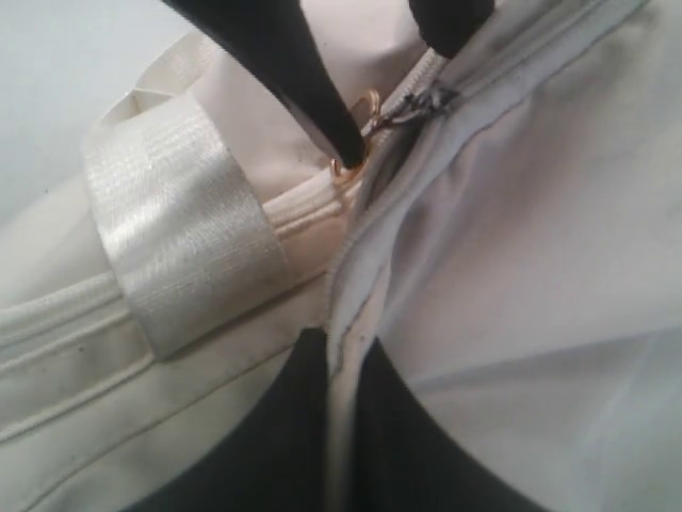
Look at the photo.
Checking point (25, 150) against point (411, 464), the farther from the camera turns out to be point (25, 150).
The estimated depth of point (261, 458) from the camera is 6.9 cm.
The camera's distance to point (80, 57) is greater than its distance to point (429, 436) by 16.6 cm.
Between point (306, 473) and point (32, 116), the one that lies farther from the camera is point (32, 116).
Between point (80, 57) and point (306, 473), the distance is 24.0 cm.
